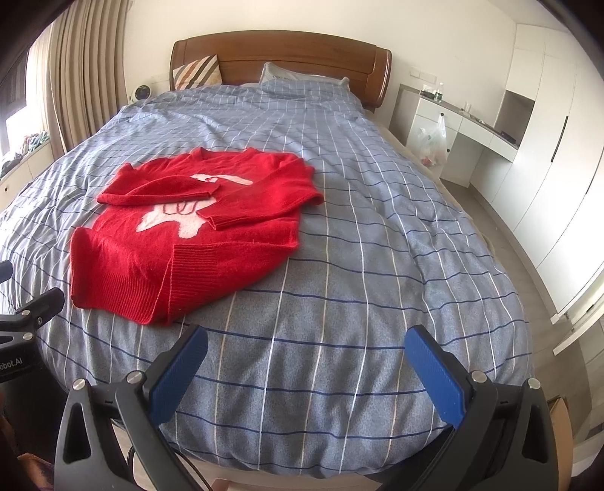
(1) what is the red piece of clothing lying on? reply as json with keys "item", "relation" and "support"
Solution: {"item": "red sweater", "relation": "on", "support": "bed"}
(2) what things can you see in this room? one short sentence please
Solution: there's a bed with a wooden headboard, a red sweater, pillows, curtains, a desk, a plastic bag and white cabinets.
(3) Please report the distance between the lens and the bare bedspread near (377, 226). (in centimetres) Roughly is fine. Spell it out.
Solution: thirty-six centimetres
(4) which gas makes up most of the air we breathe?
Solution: nitrogen
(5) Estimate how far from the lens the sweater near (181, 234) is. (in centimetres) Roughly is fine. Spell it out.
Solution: twenty-seven centimetres
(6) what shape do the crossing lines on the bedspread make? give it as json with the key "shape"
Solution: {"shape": "rectangles"}
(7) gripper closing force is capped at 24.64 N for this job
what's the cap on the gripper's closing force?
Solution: 24.64 N
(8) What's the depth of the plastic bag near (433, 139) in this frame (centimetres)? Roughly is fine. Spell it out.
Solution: one hundred thirty-six centimetres
